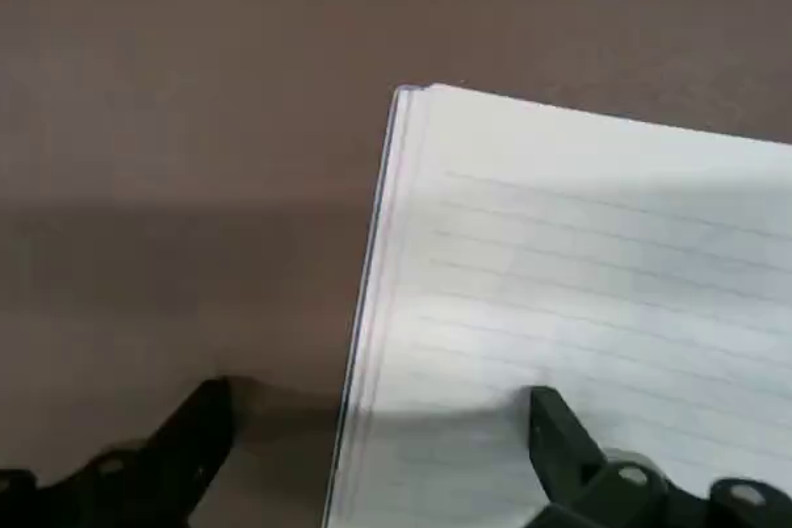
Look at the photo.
(1) Before grasping the notebook at column 632, row 265, what lateral and vertical alignment move is needed?
Solution: right 6.7 cm, then up 4.2 cm
